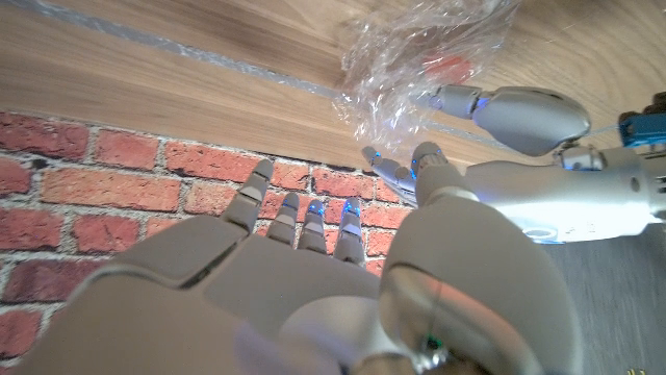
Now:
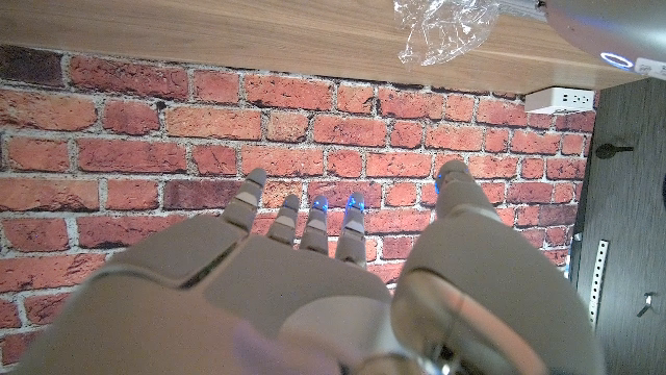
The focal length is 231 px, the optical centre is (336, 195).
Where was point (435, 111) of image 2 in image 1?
[366, 192]
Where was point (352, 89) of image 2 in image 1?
[287, 166]
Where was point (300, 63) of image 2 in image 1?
[231, 138]
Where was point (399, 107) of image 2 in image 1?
[333, 186]
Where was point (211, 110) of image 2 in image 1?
[114, 175]
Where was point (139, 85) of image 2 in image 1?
[12, 138]
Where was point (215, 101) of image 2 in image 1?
[122, 165]
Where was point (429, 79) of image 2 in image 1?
[359, 164]
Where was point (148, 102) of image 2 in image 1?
[19, 159]
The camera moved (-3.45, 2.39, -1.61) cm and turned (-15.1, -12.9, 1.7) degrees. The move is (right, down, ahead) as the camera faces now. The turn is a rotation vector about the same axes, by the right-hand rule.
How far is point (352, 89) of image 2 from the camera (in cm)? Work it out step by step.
Match in image 1: (287, 166)
Lens distortion: small, but non-square pixels can throw off triangulation
Depth by eye ≈ 52.9 cm
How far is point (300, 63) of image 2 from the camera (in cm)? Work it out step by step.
Match in image 1: (231, 138)
Lens distortion: small, but non-square pixels can throw off triangulation
Depth by eye ≈ 44.6 cm
